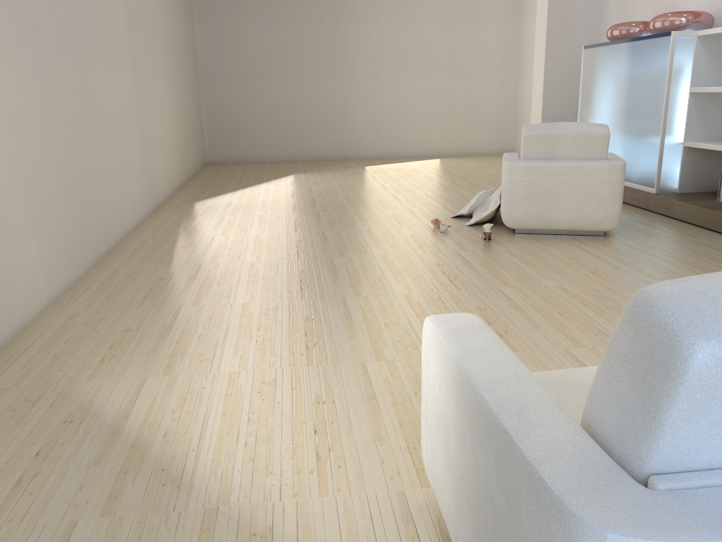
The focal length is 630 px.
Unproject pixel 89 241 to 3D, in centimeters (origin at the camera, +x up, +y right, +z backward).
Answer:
(20, -184, -424)

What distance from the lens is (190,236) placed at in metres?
5.15

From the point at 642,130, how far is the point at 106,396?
5.32 m

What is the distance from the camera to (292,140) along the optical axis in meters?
10.7

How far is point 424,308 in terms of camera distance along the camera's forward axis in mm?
3311

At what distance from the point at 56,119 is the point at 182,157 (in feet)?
14.9

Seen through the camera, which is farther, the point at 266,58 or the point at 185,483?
the point at 266,58

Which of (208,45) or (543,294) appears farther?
(208,45)

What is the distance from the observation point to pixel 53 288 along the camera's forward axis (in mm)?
3558

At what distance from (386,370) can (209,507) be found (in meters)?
1.02

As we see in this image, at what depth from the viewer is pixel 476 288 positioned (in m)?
3.61

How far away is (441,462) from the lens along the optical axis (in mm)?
1469

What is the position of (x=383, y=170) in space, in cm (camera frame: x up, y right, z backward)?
(149, 34, -927)

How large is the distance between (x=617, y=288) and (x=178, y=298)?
250 centimetres

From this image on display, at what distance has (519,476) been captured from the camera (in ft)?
3.14

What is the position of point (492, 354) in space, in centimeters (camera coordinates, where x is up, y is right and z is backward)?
(-17, 27, -129)

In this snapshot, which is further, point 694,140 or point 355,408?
point 694,140

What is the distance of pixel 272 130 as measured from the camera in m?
10.6

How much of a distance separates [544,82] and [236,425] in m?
7.05

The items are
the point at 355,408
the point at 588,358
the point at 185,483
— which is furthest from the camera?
the point at 588,358

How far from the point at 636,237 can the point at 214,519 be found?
13.4ft

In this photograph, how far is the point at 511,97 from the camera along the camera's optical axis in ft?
36.0

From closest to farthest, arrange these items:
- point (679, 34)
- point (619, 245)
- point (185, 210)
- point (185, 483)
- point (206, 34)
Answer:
point (185, 483) < point (619, 245) < point (679, 34) < point (185, 210) < point (206, 34)
